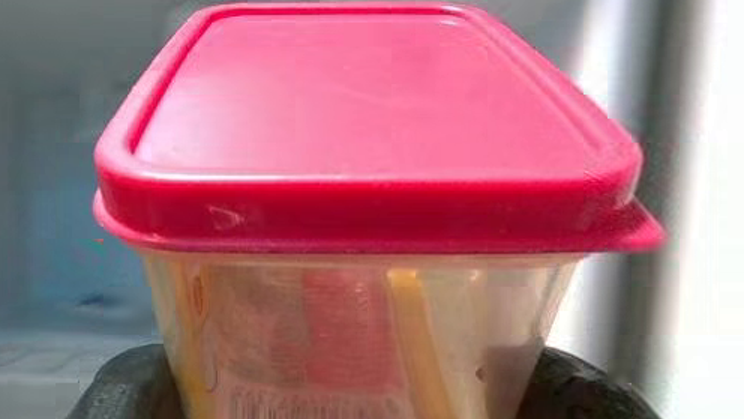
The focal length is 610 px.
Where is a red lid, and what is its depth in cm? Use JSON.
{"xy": [290, 126], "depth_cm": 7.5}
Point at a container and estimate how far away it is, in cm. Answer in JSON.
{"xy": [360, 194], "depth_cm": 6.1}
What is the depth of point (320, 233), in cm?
6.3
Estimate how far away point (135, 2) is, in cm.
35.6
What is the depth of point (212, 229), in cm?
6.3
